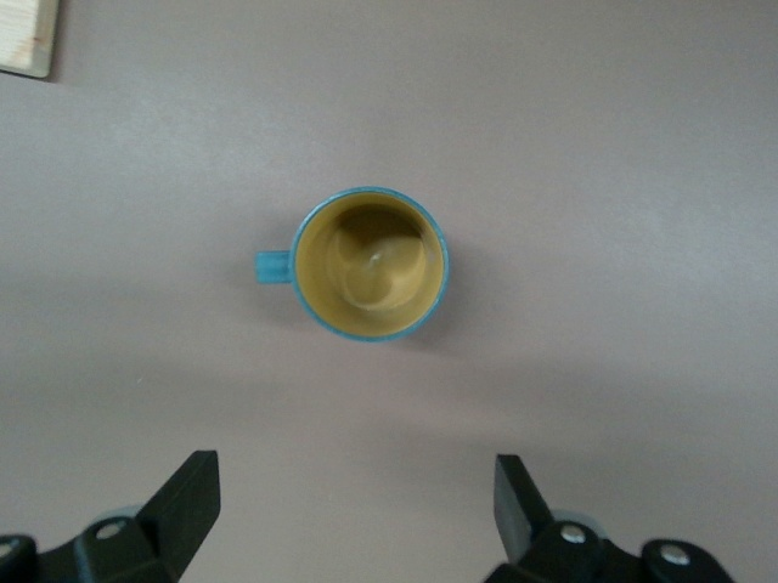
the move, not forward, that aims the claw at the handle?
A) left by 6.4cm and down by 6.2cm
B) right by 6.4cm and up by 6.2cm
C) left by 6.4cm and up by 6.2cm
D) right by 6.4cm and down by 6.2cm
C
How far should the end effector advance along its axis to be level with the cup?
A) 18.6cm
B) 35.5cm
A
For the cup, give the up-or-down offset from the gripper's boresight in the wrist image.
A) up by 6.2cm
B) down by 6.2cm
A
